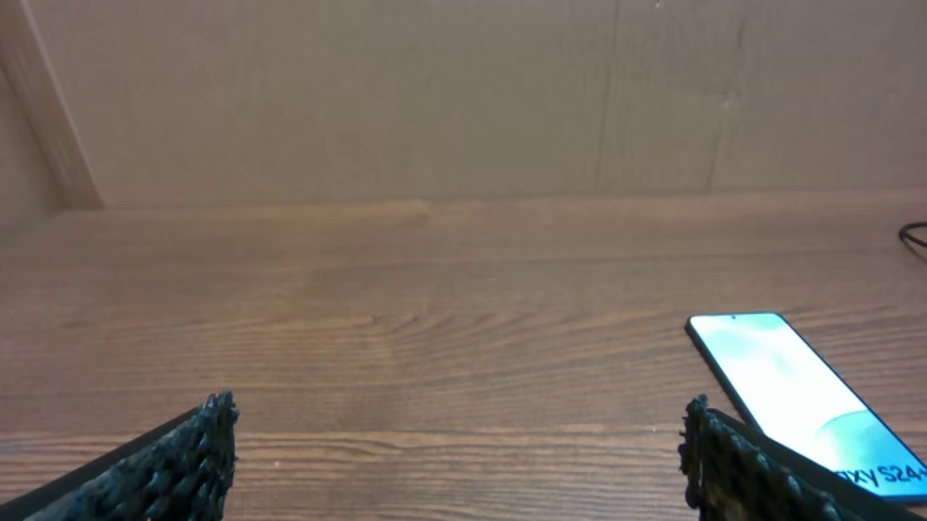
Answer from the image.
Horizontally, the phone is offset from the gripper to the right.
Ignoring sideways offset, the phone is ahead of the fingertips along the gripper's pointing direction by 16.2 cm.
